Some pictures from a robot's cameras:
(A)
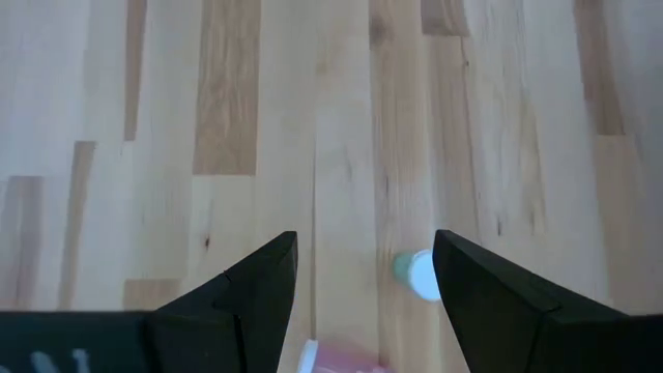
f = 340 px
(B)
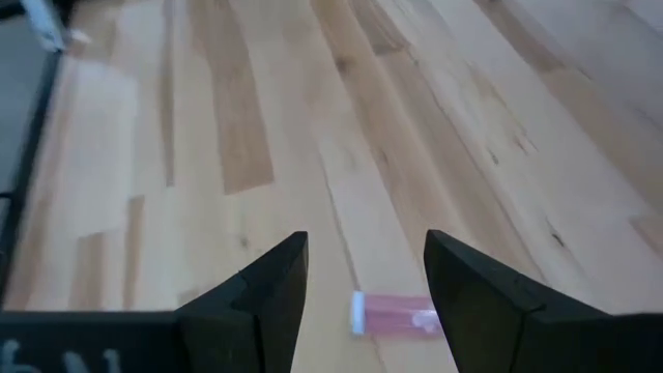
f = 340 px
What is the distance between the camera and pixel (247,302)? About 6.1cm
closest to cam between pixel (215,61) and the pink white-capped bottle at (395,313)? The pink white-capped bottle at (395,313)
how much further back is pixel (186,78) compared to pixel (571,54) About 5.2cm
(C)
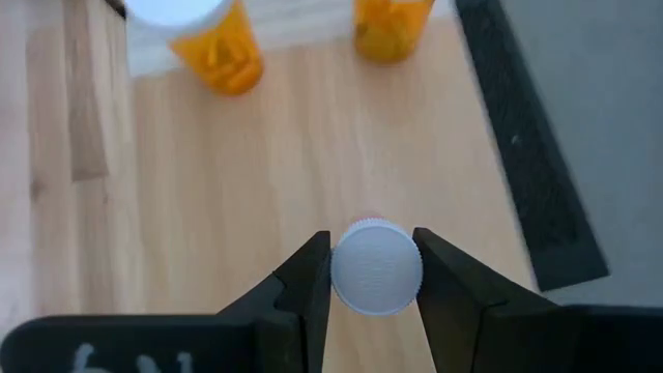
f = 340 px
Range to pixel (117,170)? About 34.0cm
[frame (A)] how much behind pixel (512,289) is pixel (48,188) About 17.3cm
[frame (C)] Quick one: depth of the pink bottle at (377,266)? About 9.2cm
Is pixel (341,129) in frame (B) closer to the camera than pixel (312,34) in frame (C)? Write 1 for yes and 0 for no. 0
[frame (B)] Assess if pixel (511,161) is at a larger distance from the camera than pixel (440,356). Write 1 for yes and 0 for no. 1
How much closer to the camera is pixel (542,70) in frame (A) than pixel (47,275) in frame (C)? 4.9cm
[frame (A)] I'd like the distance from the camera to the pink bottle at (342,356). About 23.0cm
